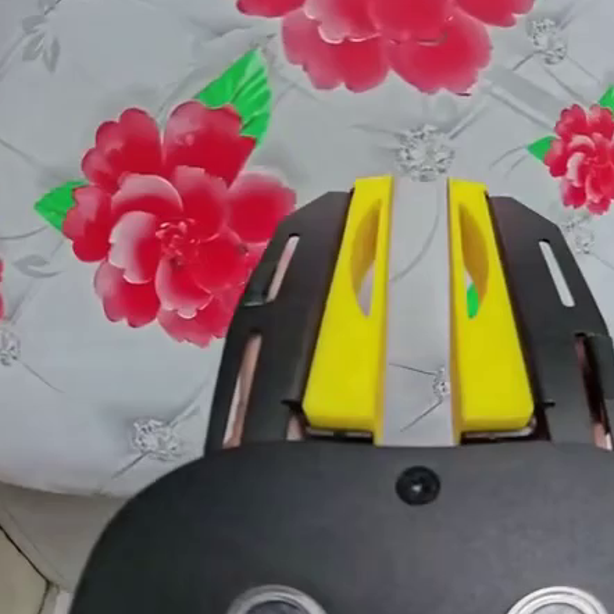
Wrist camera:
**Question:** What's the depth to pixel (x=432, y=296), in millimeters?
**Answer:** Roughly 208 mm.

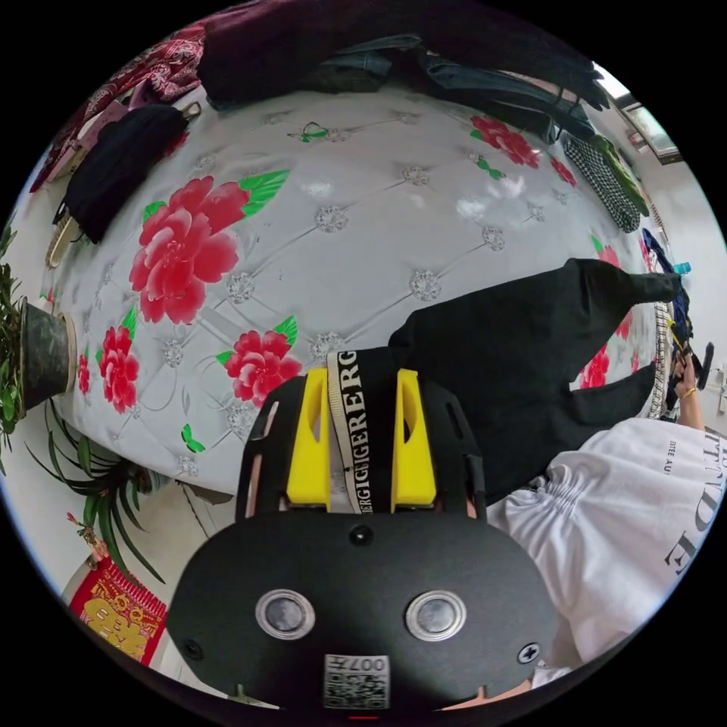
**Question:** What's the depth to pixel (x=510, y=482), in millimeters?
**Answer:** Roughly 202 mm.

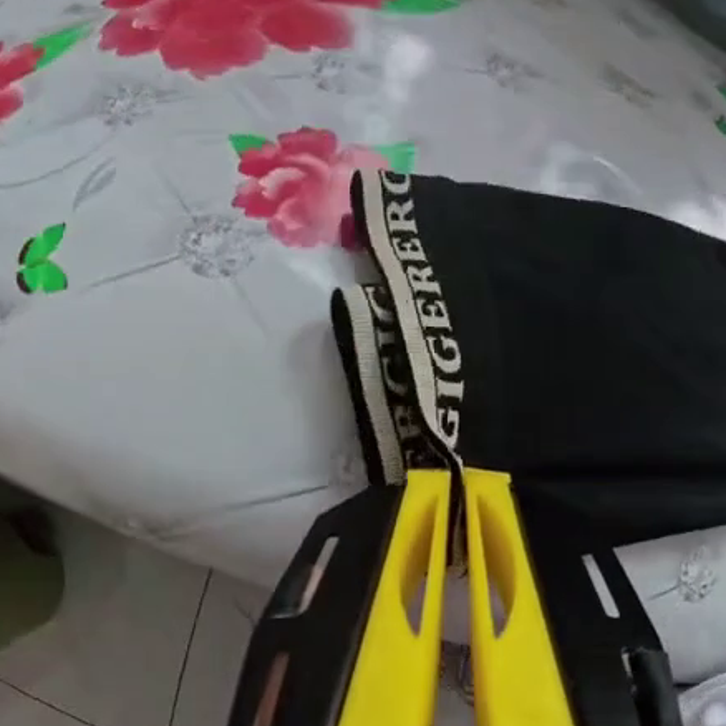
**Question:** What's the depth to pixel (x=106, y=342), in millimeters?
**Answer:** Roughly 170 mm.

